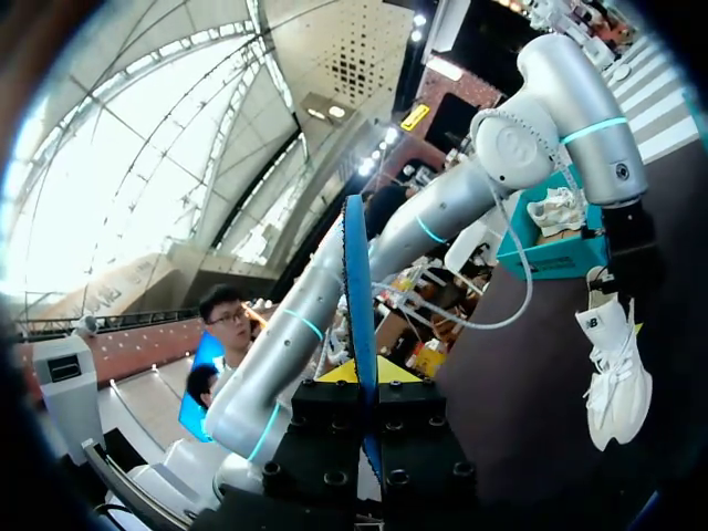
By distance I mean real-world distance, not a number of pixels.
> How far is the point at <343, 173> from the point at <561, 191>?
about 6.87 metres
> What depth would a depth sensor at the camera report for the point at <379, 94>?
about 5.11 metres
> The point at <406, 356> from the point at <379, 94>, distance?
about 6.46 metres
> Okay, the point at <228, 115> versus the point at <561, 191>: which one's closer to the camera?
the point at <561, 191>
